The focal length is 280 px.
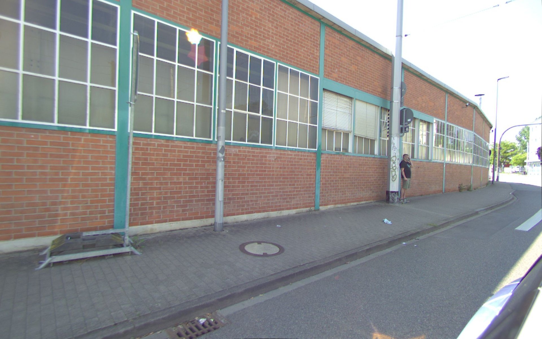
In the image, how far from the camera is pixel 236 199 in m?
6.08

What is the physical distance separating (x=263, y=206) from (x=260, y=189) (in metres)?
0.39

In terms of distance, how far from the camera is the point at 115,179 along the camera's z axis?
14.9 feet

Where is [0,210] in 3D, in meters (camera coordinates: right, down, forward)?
(-3.51, 0.55, 3.68)

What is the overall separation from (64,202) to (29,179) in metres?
0.52

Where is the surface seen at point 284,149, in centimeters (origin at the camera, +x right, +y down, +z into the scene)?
(42, -39, 697)

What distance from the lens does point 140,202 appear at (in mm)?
4816

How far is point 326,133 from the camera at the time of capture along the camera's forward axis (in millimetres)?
8262

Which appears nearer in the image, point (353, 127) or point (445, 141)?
point (353, 127)

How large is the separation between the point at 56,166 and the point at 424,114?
13210mm

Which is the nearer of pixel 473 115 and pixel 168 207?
pixel 168 207

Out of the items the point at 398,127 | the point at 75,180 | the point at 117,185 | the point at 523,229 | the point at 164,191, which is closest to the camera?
the point at 75,180

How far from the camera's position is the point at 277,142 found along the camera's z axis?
23.5 ft

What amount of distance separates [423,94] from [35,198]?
1349 centimetres

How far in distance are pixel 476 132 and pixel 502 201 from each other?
277 inches

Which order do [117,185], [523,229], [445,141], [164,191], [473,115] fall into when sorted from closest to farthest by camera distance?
[117,185]
[164,191]
[523,229]
[445,141]
[473,115]

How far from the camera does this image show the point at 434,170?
13.3m

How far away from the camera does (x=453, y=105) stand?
14832 millimetres

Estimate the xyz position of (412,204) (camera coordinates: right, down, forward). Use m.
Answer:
(5.08, 1.27, 9.79)

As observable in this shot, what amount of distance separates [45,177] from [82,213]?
704 mm

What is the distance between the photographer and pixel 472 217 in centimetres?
866

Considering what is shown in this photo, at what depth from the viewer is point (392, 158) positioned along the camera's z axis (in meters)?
9.71

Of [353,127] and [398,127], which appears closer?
[353,127]
